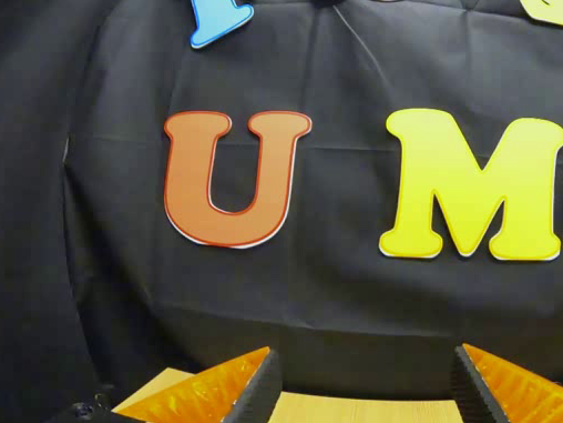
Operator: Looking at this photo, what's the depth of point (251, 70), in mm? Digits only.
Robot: 629
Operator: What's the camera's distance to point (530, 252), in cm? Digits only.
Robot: 48.0
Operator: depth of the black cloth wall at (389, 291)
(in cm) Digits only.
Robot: 54.2
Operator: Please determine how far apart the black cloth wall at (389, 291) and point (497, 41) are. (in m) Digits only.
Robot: 0.542
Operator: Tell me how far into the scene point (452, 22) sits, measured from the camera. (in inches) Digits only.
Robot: 19.4
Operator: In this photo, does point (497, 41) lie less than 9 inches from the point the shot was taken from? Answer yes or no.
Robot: No.
